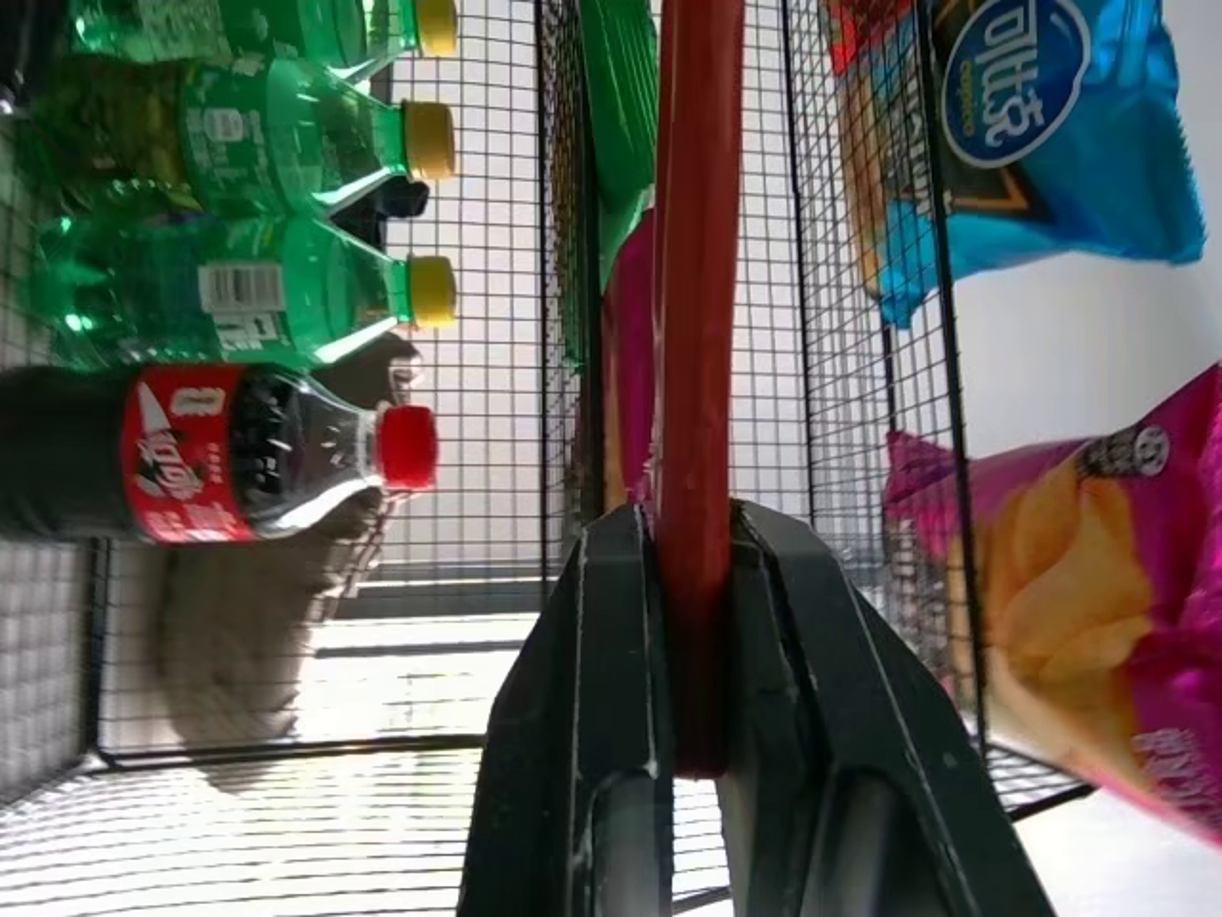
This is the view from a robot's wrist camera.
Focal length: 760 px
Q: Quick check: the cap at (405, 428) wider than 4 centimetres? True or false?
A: False.
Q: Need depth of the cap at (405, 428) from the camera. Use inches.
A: 10.1
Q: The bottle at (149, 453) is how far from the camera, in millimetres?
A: 225
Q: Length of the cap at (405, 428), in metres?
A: 0.029
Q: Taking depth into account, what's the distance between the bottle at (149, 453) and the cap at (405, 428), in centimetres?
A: 7.7
